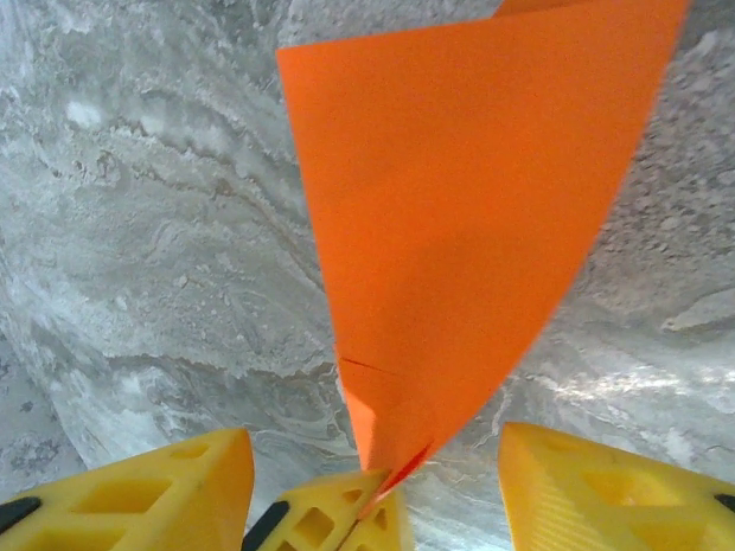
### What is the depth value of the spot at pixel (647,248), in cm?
The camera is 9.8 cm from the spot at pixel (647,248).

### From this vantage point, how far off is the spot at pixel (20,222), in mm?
It's about 334 mm away.

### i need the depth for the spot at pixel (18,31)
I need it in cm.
Depth: 22.1 cm.

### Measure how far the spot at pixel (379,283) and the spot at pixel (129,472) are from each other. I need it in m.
Around 0.087 m, point to point.

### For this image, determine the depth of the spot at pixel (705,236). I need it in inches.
3.6 in.

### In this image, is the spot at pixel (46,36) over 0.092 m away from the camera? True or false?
True.

